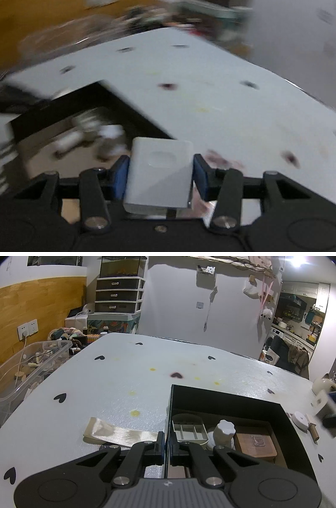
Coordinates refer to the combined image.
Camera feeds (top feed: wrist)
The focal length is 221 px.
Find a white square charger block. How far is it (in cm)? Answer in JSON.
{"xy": [158, 183], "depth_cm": 11.9}
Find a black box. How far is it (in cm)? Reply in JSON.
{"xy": [122, 104], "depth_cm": 33.7}
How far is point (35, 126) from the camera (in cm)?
31.3
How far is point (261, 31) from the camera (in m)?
1.218
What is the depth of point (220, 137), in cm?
36.9
